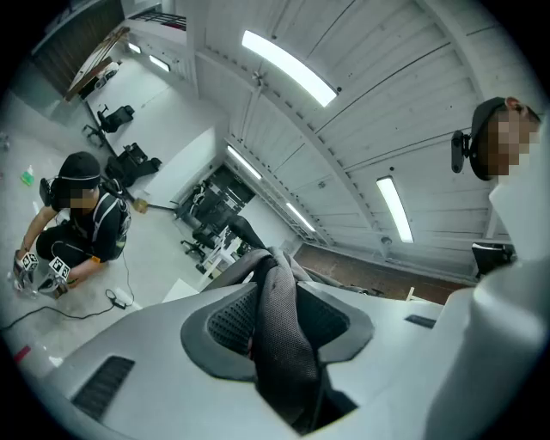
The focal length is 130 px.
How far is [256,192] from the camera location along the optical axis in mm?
4614

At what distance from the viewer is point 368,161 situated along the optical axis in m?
1.545

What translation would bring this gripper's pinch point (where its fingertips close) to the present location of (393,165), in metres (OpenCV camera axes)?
(1.539, -0.773, 1.201)

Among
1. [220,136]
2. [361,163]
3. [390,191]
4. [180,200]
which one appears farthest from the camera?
[180,200]

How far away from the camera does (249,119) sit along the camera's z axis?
2390 millimetres

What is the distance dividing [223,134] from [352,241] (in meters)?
4.955

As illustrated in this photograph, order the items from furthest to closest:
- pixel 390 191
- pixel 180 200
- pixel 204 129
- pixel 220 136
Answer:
pixel 180 200, pixel 220 136, pixel 204 129, pixel 390 191

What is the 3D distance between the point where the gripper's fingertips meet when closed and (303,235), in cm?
494.4

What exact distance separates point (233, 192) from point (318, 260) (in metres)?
4.013

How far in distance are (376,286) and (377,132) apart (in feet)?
10.314

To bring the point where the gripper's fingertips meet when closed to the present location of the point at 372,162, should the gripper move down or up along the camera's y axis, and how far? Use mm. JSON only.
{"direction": "up", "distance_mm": 860}

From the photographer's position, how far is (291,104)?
1576 millimetres

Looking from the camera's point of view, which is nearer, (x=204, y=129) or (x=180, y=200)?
(x=204, y=129)

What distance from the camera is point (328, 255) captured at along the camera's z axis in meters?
4.360

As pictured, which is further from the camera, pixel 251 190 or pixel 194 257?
pixel 251 190

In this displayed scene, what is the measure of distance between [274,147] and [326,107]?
155.5 centimetres

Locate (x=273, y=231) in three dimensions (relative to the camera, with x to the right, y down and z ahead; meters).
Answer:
(-0.106, 0.439, 4.640)

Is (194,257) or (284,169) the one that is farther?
(284,169)

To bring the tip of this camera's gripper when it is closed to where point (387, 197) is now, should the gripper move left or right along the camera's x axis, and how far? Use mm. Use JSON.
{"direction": "right", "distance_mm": 1394}

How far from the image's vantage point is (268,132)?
2413 mm

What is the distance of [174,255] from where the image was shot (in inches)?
76.89

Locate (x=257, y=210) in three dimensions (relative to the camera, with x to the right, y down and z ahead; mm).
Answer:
(-676, -297, 4515)

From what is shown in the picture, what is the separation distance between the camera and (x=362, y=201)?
215.8 cm

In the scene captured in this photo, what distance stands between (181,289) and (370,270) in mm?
3869

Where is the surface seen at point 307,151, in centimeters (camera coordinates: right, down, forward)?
(56.5, -125.8, 221.8)

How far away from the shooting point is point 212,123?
2396 millimetres

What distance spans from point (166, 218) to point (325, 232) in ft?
16.230
